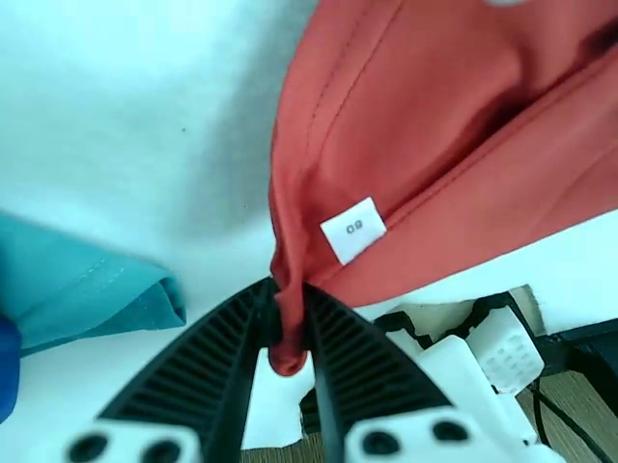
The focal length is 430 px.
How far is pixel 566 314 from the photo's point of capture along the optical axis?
242mm

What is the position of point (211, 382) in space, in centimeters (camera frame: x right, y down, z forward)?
(-2.0, 3.1, 9.1)

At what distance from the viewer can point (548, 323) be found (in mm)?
245

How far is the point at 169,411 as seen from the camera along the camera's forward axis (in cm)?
8.3

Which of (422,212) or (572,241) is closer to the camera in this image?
(422,212)

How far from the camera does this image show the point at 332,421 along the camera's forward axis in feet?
0.28

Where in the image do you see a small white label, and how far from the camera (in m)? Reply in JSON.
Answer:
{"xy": [351, 230], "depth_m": 0.152}

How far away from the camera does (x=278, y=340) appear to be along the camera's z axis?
0.409 ft

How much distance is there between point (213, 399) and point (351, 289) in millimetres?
87

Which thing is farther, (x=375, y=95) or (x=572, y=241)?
(x=572, y=241)

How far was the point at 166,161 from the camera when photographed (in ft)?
0.45

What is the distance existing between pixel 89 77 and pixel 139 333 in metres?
0.11

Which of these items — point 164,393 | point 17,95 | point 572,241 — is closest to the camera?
point 164,393

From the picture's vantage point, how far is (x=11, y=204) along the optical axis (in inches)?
5.36

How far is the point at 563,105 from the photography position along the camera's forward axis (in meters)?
0.14

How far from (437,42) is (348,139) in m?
0.04

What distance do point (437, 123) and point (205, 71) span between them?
73 millimetres

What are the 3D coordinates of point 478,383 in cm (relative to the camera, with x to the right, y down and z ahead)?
(7.2, 6.5, 18.7)

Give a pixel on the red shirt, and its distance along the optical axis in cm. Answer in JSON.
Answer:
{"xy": [424, 124], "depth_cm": 14.0}

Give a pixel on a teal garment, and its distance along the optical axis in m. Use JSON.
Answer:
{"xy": [81, 290], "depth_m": 0.143}
